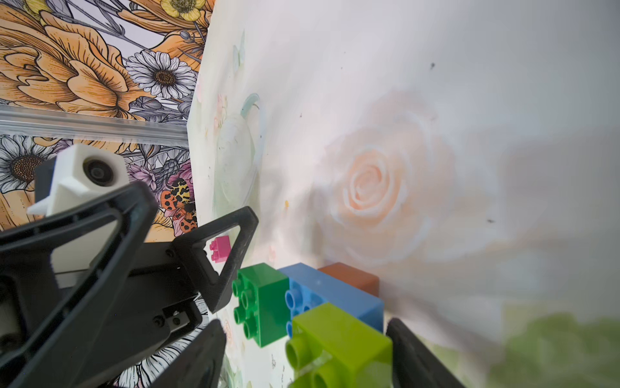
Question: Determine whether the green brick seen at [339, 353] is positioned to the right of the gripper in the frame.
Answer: Yes

